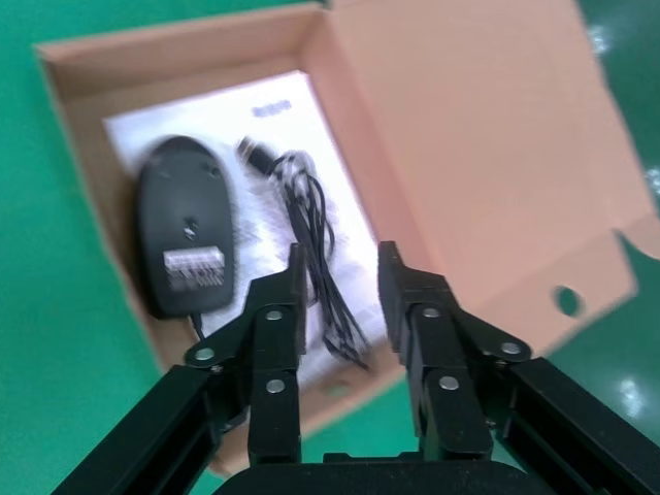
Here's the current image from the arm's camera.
What's the distance from my viewpoint to the point at (186, 185)? 27.7cm.
How far is the point at (215, 409) to the point at (136, 347)? 20.4cm.
Locate the mouse and estimate the distance from the camera (centimetres). (185, 222), 27.3cm
